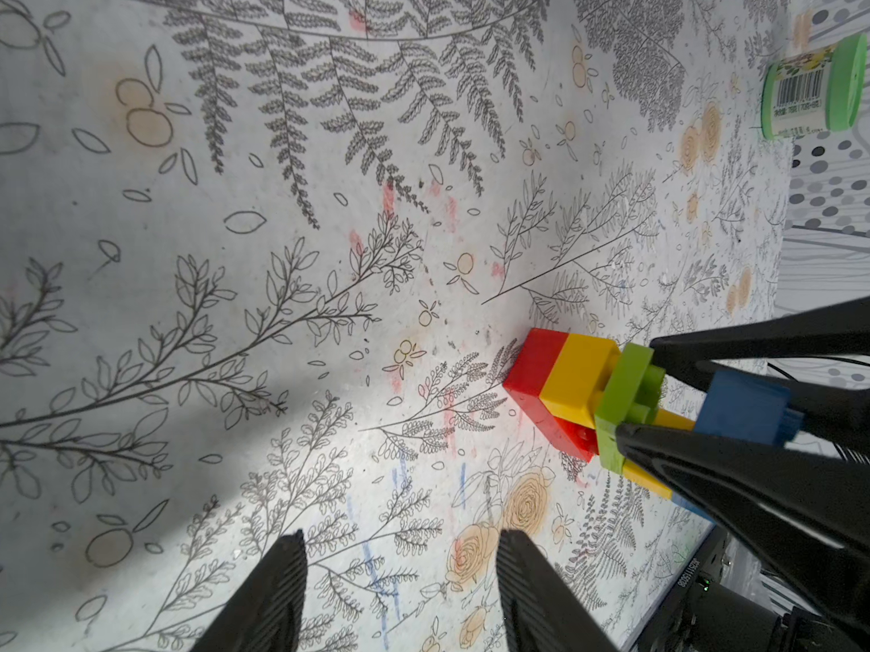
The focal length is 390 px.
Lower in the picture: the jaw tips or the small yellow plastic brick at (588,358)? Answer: the jaw tips
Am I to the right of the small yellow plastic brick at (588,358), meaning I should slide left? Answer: no
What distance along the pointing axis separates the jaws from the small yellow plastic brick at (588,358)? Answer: ~7.2 centimeters
